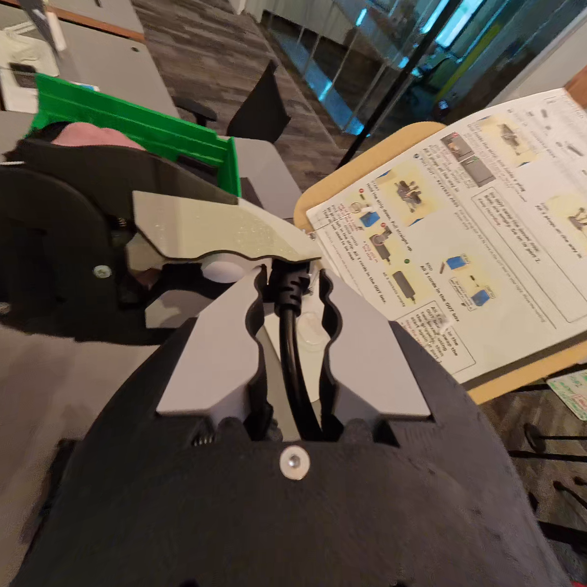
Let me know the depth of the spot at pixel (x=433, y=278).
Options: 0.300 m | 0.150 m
0.300 m
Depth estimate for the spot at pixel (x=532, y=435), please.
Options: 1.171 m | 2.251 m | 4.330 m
2.251 m
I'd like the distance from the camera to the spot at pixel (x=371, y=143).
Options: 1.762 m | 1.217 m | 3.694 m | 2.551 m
3.694 m
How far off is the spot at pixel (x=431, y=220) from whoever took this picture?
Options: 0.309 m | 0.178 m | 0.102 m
0.309 m
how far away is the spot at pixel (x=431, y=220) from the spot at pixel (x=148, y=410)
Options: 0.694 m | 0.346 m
0.346 m
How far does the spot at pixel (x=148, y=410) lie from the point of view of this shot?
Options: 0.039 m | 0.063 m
0.063 m
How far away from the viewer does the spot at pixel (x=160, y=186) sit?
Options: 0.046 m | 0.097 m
0.097 m
